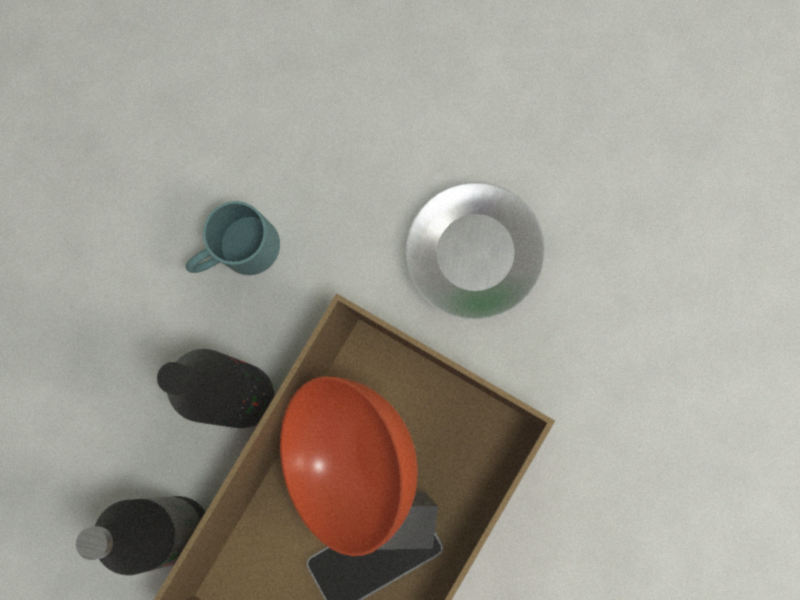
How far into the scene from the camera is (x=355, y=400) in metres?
1.36

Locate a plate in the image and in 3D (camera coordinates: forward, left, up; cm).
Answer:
(475, 250), at (150.2, -8.8, 5.7)

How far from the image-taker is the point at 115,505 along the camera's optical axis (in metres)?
1.31

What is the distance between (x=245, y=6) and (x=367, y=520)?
0.64 metres

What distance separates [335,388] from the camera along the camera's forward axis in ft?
4.42

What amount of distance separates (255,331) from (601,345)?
402 mm

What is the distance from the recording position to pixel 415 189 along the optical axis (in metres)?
1.52

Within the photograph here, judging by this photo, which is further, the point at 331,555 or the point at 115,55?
the point at 115,55

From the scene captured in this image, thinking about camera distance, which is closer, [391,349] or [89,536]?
[89,536]

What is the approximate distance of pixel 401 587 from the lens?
146.2 cm

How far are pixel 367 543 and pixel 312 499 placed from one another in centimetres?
9.1

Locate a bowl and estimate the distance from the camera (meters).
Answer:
[347, 464], 1.392 meters

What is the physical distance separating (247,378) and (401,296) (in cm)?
23.0

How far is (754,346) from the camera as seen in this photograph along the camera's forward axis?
4.795 ft

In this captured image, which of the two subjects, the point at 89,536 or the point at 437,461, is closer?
the point at 89,536

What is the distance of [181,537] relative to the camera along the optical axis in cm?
137.1

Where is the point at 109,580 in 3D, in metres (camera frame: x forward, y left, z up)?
(1.498, 0.336, -0.324)

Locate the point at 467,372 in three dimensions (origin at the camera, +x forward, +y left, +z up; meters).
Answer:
(1.319, -0.069, -0.074)

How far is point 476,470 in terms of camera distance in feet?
4.83
